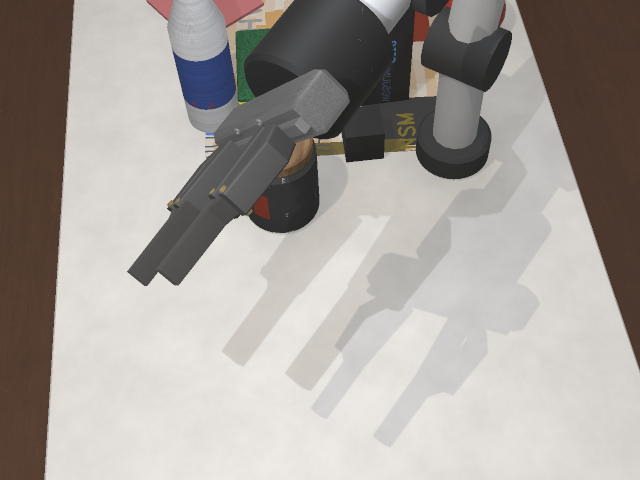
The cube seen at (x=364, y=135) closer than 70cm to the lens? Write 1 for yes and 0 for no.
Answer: 0
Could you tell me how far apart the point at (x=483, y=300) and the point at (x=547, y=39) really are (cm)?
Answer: 151.3cm
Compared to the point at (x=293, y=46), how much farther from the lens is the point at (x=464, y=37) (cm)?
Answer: 30.3cm
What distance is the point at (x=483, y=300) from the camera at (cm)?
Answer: 88.7cm
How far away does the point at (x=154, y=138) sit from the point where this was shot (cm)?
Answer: 101.7cm
